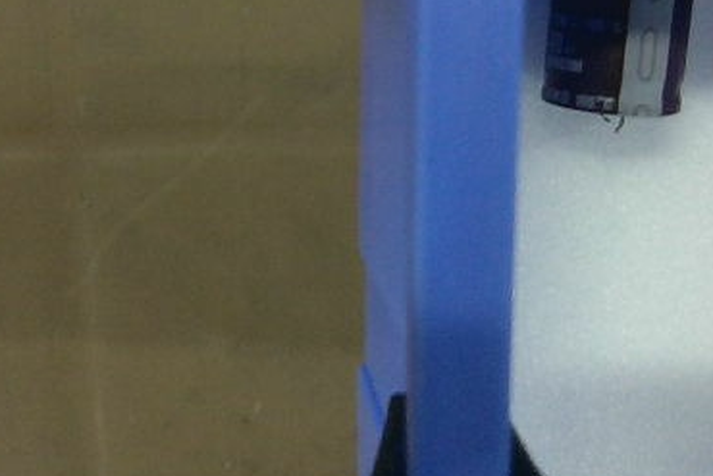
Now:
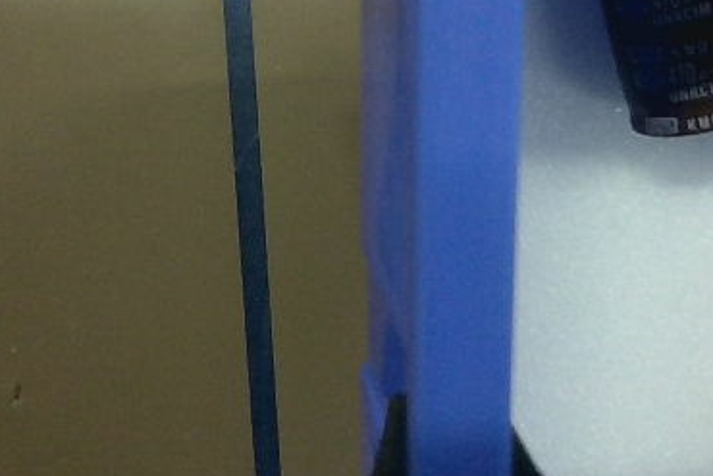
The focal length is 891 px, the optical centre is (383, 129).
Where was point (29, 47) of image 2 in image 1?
out of view
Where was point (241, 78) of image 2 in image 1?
out of view
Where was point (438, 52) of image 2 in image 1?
moved
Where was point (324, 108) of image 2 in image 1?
out of view
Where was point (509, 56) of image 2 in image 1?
moved
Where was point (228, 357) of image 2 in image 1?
out of view
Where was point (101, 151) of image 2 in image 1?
out of view
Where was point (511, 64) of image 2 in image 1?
moved
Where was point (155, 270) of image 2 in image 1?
out of view
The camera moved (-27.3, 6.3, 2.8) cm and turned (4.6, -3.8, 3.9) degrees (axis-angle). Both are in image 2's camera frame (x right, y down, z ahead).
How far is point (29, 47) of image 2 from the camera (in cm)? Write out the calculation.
In image 1: out of view, so can't triangulate
Estimated depth ~ 33.0 cm
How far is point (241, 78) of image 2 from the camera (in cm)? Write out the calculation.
In image 1: out of view, so can't triangulate
Estimated depth ~ 33.1 cm
